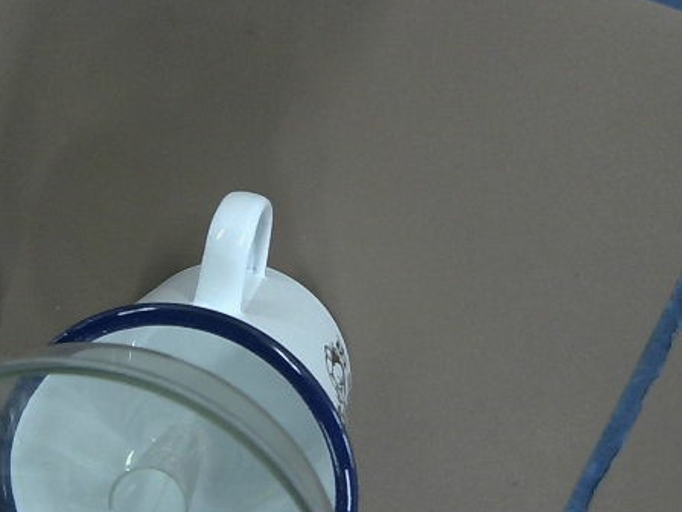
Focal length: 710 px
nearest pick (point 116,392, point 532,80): Point 116,392
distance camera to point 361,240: 28.9 cm
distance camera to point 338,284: 29.3 cm
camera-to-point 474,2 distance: 26.9 cm
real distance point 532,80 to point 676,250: 8.7 cm
